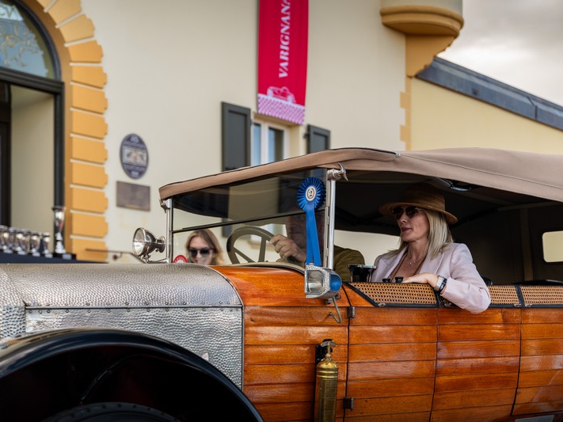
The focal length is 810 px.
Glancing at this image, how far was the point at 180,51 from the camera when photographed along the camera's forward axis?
9643 millimetres

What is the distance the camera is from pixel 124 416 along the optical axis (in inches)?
94.0

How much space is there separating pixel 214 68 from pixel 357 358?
7.23 metres

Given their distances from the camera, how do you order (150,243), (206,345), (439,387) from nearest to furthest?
(206,345)
(439,387)
(150,243)

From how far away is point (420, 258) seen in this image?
4166 mm

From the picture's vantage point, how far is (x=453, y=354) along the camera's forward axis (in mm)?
3654

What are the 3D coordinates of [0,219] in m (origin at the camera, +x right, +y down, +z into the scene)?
(-3.08, 0.10, 8.96)

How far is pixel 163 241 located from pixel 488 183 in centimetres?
172

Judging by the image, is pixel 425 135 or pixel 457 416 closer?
pixel 457 416

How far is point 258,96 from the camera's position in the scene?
10534mm

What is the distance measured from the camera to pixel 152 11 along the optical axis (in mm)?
9380

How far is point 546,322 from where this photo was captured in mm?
4044

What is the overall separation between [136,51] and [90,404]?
24.0ft

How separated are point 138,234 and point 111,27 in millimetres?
5265

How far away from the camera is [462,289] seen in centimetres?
360

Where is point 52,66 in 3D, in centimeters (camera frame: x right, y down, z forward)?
(-245, -155, 874)

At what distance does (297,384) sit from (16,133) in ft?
22.5

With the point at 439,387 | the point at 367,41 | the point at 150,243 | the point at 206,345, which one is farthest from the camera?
the point at 367,41

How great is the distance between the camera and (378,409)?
3.40 meters

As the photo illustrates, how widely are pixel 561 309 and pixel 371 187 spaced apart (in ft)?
3.74

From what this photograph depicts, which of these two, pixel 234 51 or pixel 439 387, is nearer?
pixel 439 387

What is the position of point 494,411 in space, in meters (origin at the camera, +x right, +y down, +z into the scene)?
(1.02, 0.96, 3.89)
